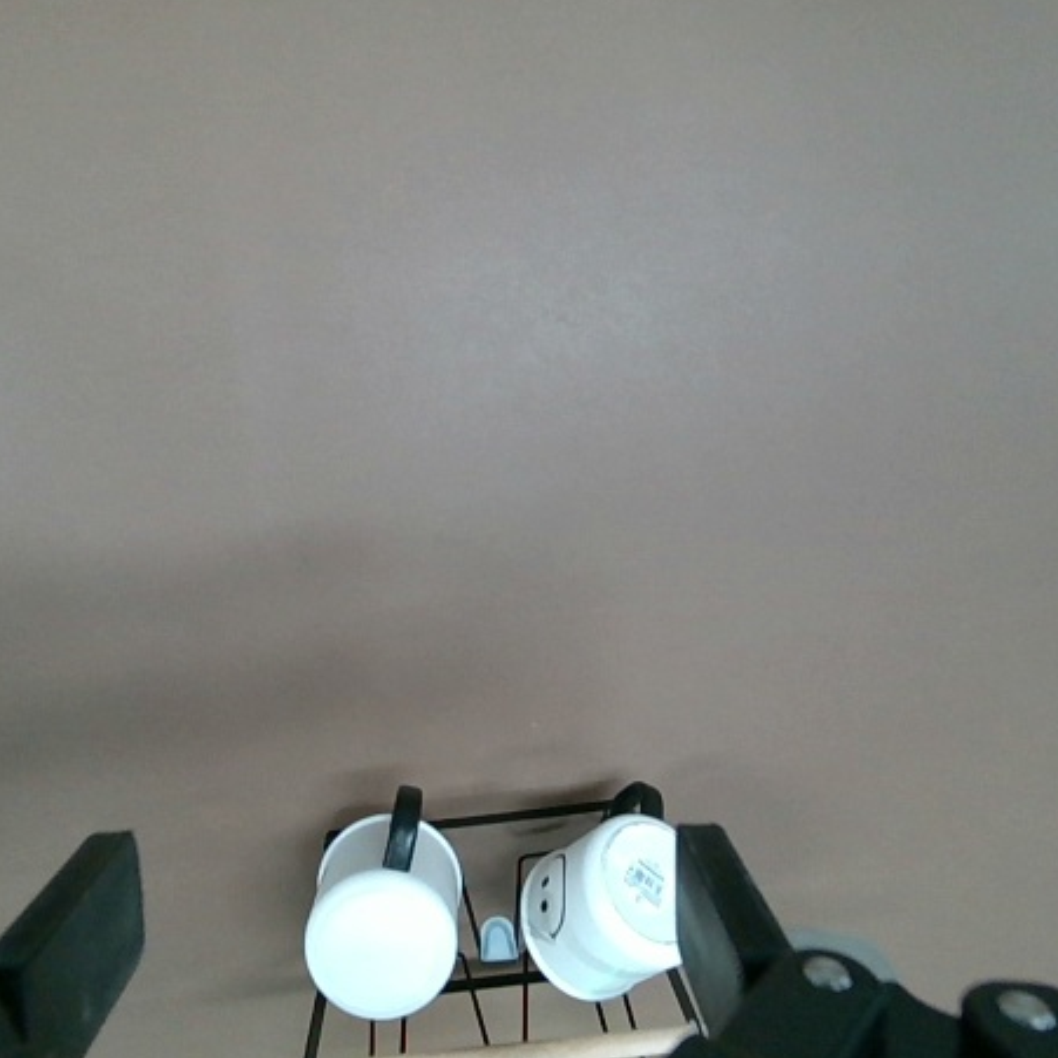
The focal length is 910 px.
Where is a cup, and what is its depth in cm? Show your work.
Location: (383, 920)
Opposite edges: (318, 897), (456, 908)
Size in pixels = sqrt((456 - 318)^2 + (908 - 897)^2) = 138 px
True size: about 8.0 cm
Depth = focal length * true size / size in pixels = 910 * 8.0 / 138 = 52.8 cm
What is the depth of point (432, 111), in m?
0.593
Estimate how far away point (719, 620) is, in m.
0.648
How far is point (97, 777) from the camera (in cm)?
64.5
